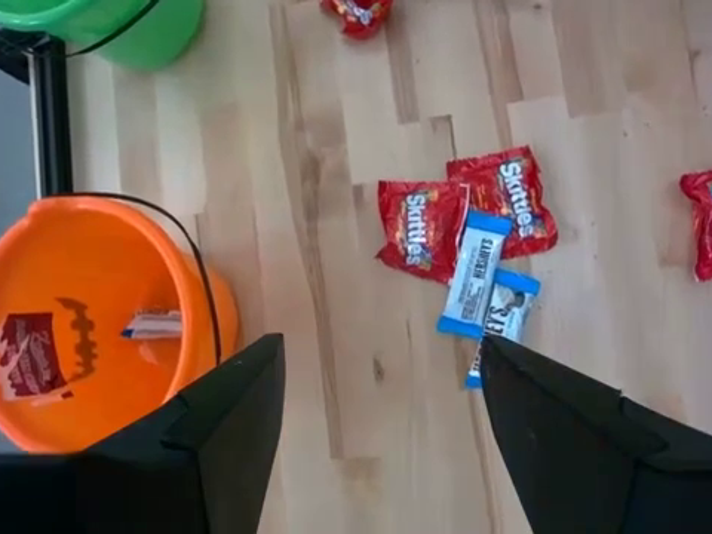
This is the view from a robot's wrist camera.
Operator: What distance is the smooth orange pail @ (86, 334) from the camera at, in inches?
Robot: 15.2 inches
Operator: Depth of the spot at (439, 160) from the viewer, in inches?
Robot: 15.5 inches
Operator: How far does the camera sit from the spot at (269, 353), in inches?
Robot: 3.6 inches
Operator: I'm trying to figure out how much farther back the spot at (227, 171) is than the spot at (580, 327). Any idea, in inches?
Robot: 2.5 inches
